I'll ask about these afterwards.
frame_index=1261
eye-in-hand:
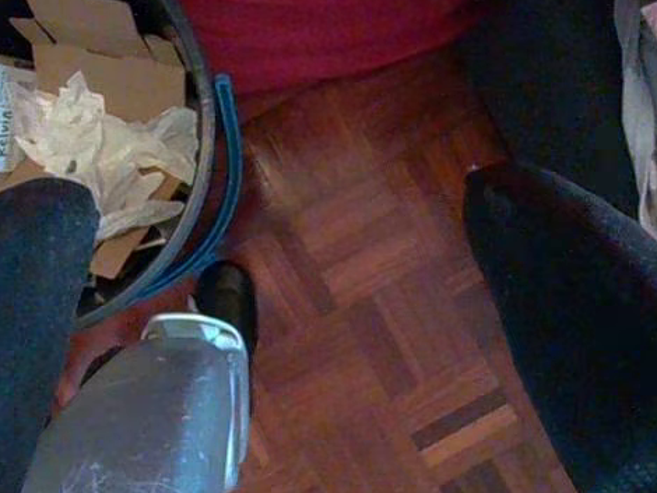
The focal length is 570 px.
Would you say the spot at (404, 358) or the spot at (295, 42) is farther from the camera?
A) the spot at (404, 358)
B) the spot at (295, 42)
A
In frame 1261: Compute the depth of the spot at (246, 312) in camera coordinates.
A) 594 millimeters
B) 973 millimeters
A
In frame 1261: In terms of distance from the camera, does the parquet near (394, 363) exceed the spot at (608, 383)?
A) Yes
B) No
A
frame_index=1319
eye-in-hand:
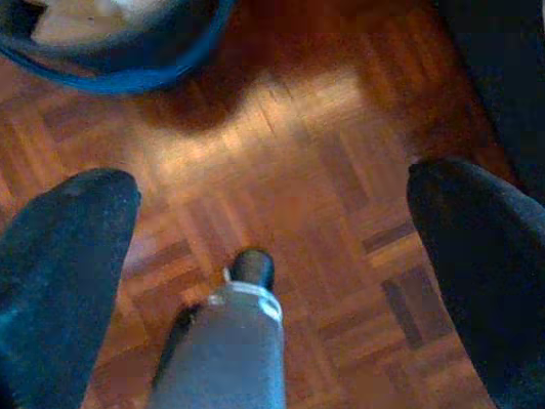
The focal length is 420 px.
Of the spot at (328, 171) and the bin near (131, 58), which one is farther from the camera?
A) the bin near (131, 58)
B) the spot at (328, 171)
B
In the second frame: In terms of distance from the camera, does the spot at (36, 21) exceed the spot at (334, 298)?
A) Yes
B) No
B
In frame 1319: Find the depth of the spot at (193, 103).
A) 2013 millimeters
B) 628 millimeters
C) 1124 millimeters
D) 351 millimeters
B
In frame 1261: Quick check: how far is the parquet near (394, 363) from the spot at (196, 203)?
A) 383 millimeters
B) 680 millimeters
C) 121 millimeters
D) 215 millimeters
A
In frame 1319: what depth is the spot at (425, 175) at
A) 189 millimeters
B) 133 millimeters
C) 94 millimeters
C
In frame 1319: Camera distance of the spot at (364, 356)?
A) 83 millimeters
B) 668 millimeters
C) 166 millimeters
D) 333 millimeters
B
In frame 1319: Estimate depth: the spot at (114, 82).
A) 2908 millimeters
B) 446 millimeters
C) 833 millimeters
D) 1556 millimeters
B
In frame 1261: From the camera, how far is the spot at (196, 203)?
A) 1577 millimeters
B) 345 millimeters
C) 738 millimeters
B
